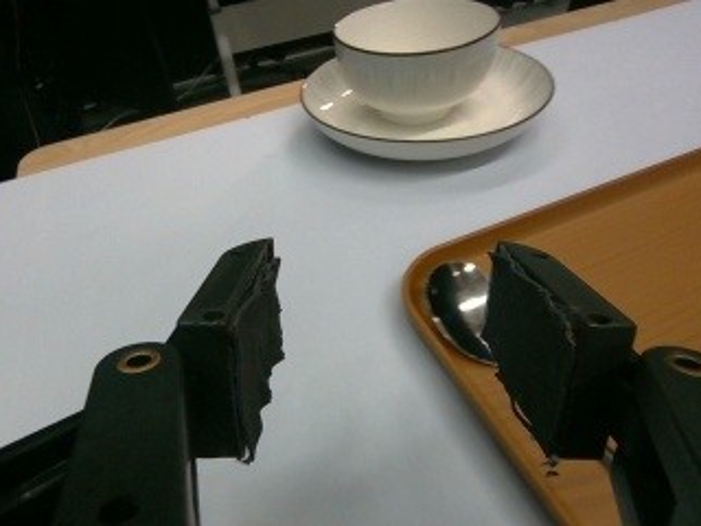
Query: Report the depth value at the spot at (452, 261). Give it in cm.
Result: About 24.7 centimetres
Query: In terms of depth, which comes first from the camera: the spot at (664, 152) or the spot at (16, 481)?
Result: The spot at (16, 481)
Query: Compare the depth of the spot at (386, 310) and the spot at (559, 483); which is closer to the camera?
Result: The spot at (559, 483)
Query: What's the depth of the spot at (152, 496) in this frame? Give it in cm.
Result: About 4.9 centimetres
